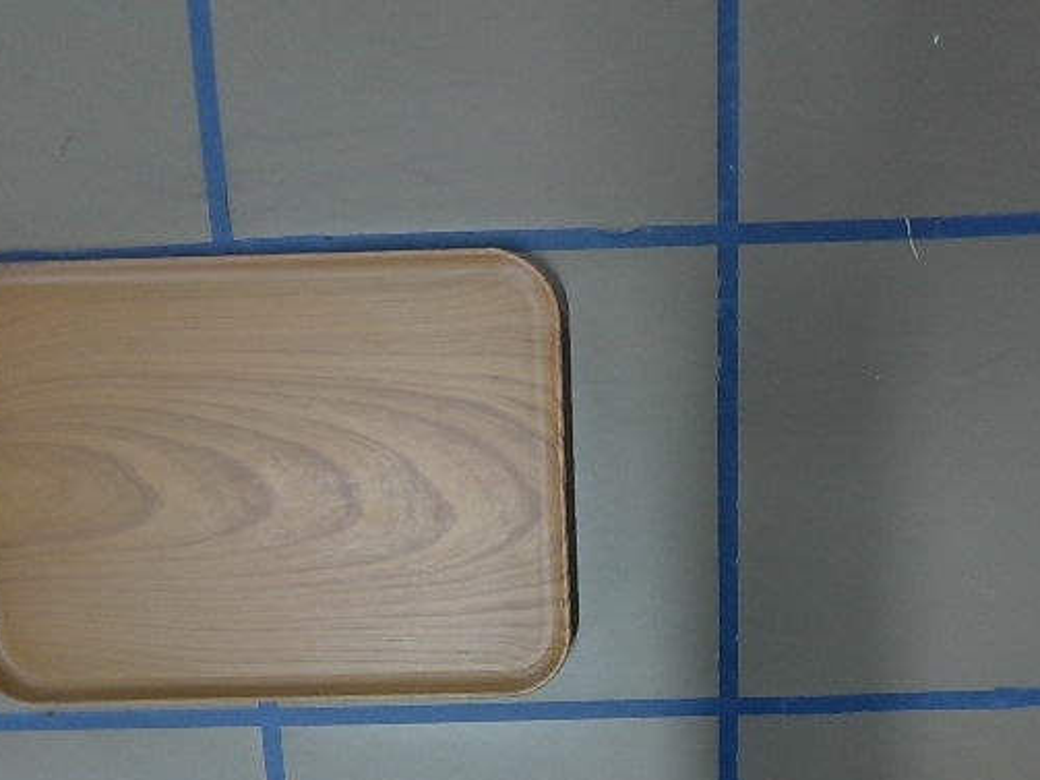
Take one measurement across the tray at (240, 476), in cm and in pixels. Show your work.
Real size ~ 22.5 cm
Edge pixels: (248, 256), (259, 695)
Size in the image = sqrt((259 - 248)**2 + (695 - 256)**2) = 439 px
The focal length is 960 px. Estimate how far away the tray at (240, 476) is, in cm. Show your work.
Depth = focal length * real size / size in the image = 960 * 22.5 / 439 = 49.2 cm
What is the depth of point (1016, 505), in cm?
48.1
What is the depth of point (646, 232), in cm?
45.7
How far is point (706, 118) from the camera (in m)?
0.447
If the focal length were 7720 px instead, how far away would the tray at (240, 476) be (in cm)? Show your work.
Depth = focal length * real size / size in the image = 7720 * 22.5 / 439 = 395.7 cm
